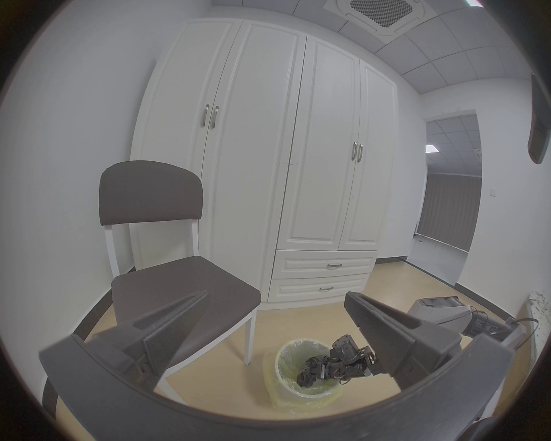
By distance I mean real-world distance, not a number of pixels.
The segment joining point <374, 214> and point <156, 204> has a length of 46.0 in.
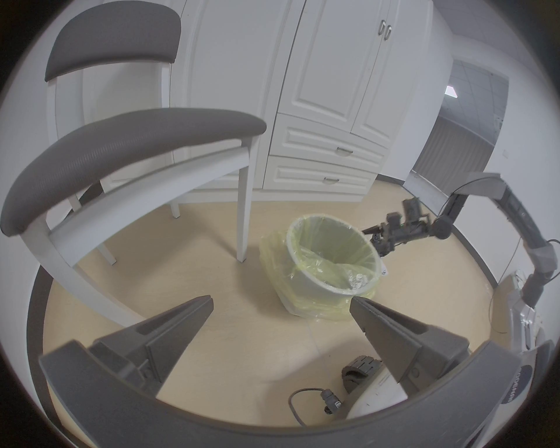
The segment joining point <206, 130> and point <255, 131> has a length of 3.9 in.
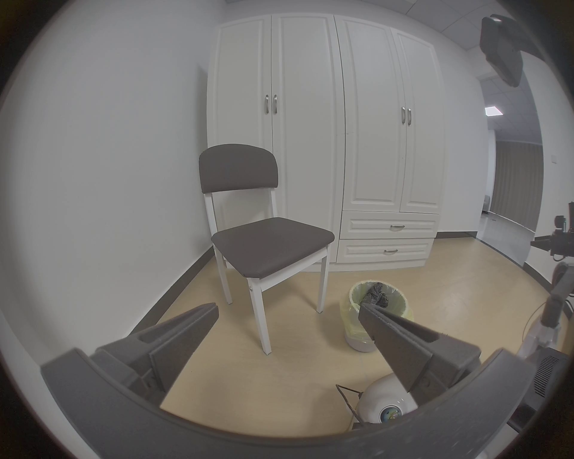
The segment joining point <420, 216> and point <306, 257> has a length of 36.8 in.
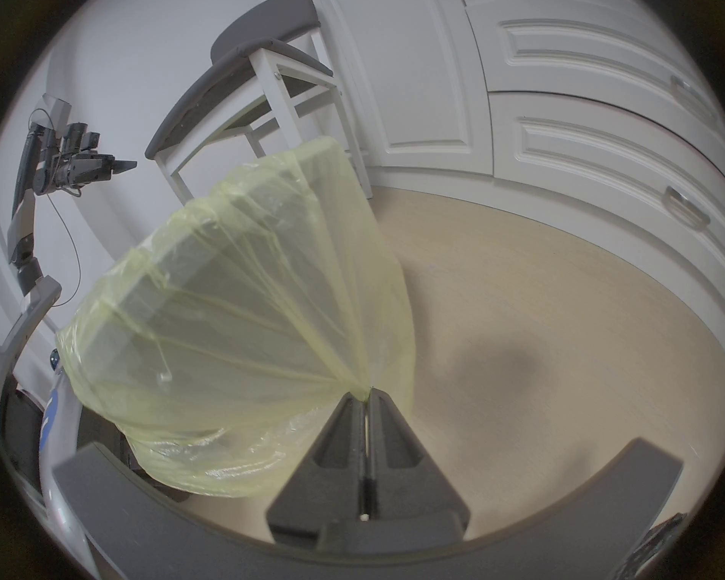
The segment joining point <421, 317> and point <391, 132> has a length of 21.7 in.
